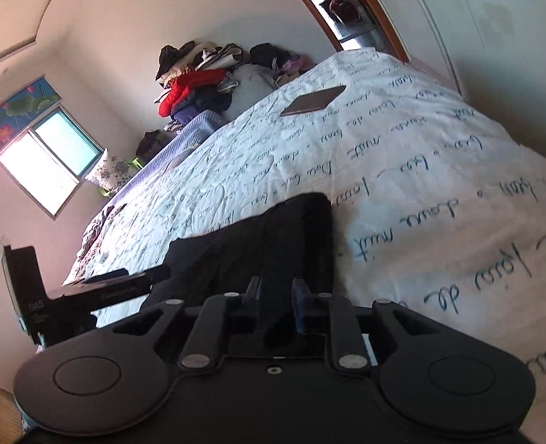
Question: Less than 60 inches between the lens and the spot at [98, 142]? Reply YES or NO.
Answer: NO

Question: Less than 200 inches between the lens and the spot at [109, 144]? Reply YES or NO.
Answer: YES

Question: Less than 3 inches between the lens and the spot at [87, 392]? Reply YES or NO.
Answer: YES

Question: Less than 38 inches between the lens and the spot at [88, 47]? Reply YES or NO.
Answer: NO

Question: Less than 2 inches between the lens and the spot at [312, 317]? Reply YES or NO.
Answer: NO

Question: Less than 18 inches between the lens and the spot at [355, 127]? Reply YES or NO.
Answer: YES

